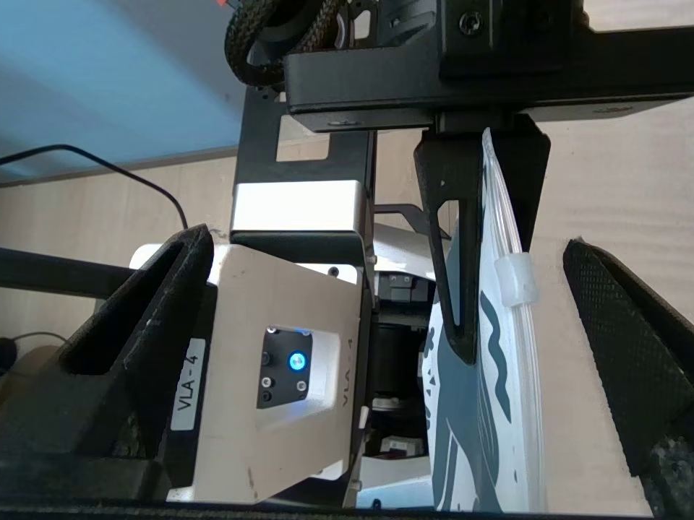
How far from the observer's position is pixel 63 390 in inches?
2.76

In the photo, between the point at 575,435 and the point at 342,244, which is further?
the point at 342,244

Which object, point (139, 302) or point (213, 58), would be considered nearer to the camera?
point (139, 302)

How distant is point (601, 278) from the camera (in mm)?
102

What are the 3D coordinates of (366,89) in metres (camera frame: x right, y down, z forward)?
(0.006, -0.052, 0.141)

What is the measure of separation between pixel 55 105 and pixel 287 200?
43.07 inches

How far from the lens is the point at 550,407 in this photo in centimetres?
26.4

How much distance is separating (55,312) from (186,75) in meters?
1.102

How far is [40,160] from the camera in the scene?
5.658ft

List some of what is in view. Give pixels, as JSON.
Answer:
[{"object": "slider", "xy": [516, 281]}]

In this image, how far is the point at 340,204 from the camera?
478 millimetres

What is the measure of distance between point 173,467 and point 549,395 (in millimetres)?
204

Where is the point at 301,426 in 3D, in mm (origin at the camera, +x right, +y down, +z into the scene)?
(-33, 119, 332)

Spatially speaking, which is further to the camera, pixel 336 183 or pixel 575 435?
pixel 336 183

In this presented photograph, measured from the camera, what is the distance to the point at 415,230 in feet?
3.133

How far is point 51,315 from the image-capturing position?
1693 millimetres

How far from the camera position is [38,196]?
6.340 ft

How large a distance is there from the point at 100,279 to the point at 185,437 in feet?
0.261
